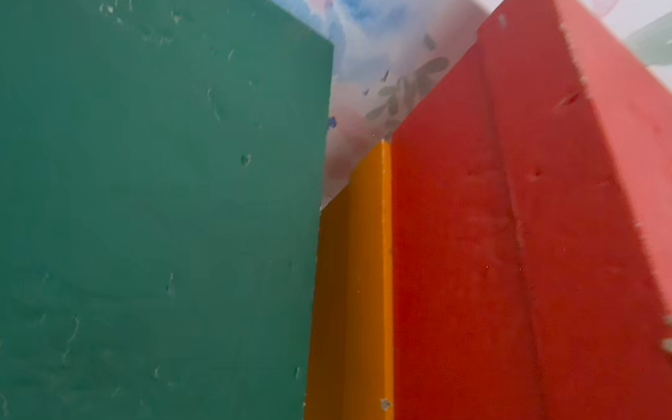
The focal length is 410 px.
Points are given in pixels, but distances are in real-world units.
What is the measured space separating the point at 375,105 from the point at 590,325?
10.92 inches

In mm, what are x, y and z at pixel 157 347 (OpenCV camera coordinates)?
(-69, 49, 147)

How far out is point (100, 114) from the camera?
187 millimetres

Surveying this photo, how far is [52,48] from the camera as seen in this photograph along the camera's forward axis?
189 millimetres

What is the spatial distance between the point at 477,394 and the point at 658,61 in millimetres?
306

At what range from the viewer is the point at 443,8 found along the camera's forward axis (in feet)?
1.075

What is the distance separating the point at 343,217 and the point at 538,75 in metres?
0.152

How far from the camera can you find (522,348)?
152 millimetres

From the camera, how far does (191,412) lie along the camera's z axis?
14.2cm

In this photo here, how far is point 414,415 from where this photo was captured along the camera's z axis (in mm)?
183

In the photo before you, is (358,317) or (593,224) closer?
(593,224)

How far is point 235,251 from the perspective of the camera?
0.190m

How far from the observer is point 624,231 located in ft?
0.455

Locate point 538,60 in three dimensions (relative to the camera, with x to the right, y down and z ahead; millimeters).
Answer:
(90, -61, 209)

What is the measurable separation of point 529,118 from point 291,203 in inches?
4.58

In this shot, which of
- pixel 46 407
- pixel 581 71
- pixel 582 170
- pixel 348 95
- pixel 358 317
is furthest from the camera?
pixel 348 95

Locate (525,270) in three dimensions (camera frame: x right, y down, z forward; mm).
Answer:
(72, 23, 165)

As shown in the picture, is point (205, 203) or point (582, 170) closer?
point (582, 170)

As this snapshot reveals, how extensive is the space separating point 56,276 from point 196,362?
0.059 metres

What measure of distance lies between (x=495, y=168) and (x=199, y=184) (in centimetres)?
13.9

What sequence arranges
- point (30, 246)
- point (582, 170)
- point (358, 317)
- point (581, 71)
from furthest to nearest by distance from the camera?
point (358, 317) > point (581, 71) > point (582, 170) > point (30, 246)

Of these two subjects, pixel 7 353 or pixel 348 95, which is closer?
pixel 7 353

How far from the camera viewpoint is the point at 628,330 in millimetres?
123
